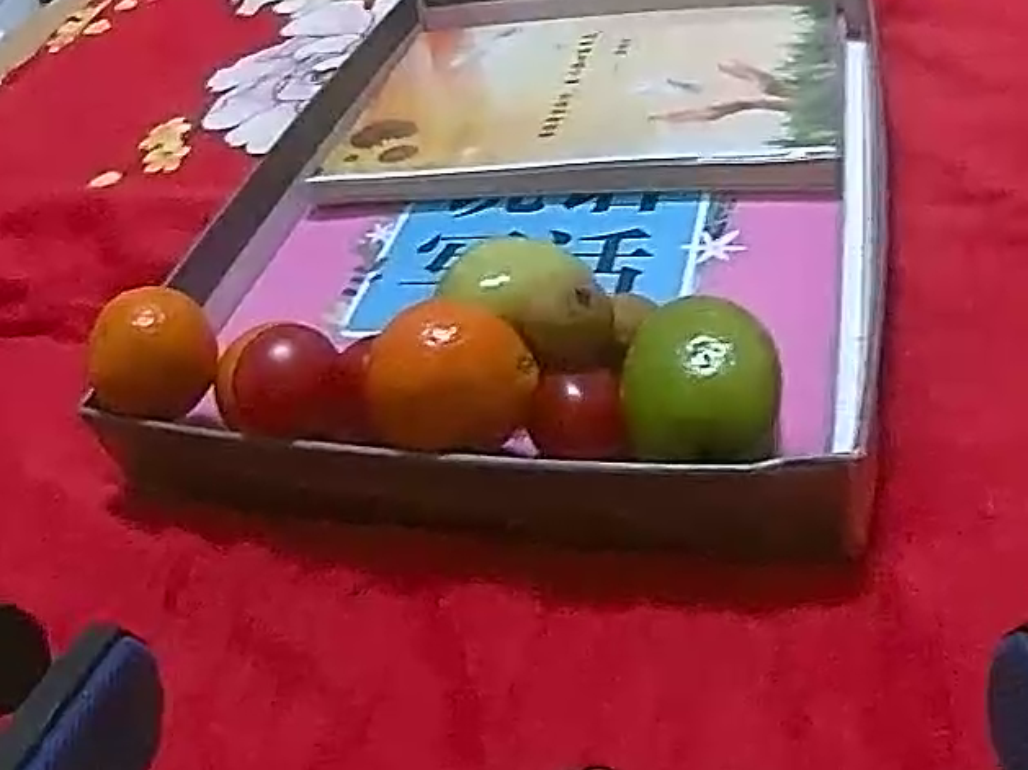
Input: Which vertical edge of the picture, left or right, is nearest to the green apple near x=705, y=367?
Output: right
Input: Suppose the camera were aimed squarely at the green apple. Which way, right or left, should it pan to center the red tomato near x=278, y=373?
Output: left
